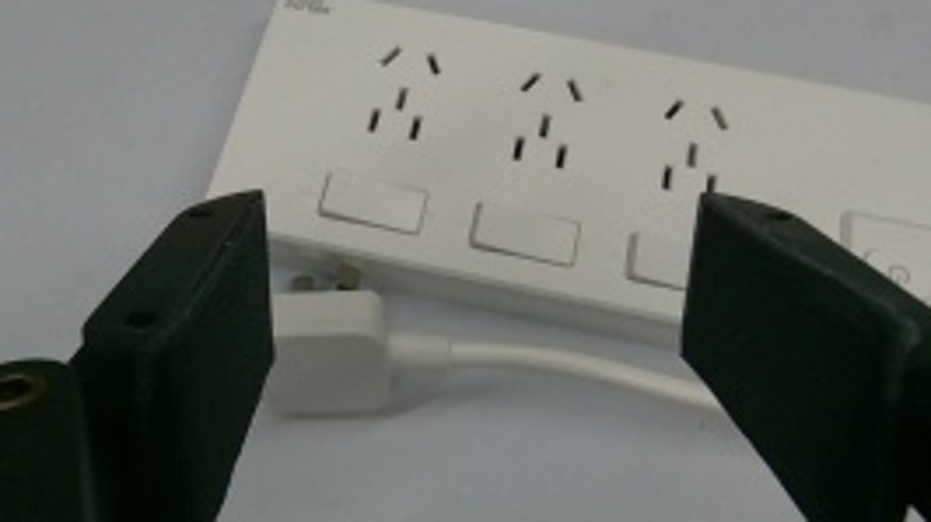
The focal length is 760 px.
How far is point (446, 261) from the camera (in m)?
0.21
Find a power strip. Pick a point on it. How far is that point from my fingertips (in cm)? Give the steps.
Where the fingertips would meet: at (492, 292), depth ≈ 11.4 cm
Power strip: at (481, 159), depth ≈ 22.4 cm
Forward = object depth - fingertip depth = 22.4 - 11.4 = 11.0 cm
Right of the fingertips ≈ 0.6 cm
Down from the fingertips ≈ -3.2 cm
Straight-line distance = sqrt(forward^2 + right^2 + down^2) = sqrt(11.0^2 + 0.6^2 + (-3.2)^2) = 11.5 cm
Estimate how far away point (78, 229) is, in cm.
24.3
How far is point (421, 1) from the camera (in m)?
0.27
